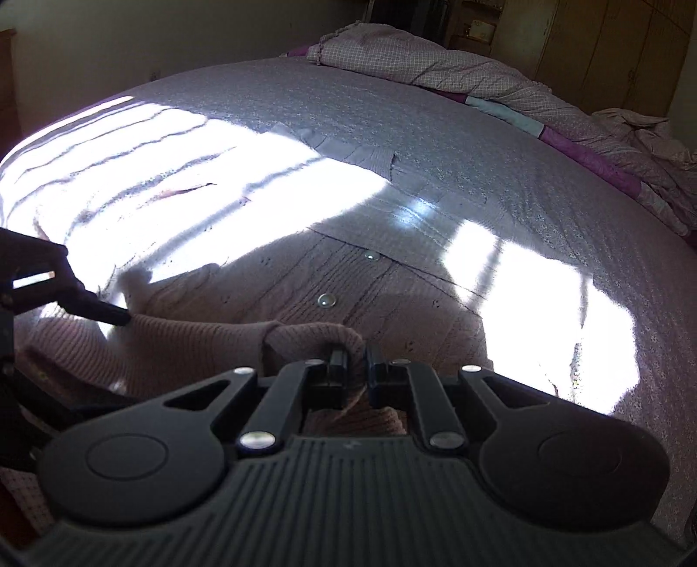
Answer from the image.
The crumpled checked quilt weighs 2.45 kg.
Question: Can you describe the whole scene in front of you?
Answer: A pale pinkish knitted garment with shiny buttons lies on a bed with a greyish sheet, and my black gripper is at its near edge. Bright sunlight falls across the bed in patches broken by shadows. A crumpled checked quilt lies along the far side, with tall cupboards behind it.

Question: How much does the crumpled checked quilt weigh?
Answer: 2.45 kg

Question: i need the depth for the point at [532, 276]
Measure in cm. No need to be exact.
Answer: About 32 centimetres.

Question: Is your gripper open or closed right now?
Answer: It looks closed or nearly closed, with its tips together at some pinkish fabric.

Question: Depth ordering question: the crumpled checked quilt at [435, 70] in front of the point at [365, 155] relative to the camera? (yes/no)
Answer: no

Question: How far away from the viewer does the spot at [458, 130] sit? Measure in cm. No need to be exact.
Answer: I'd say 67 centimetres.

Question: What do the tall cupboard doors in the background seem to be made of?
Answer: Wood

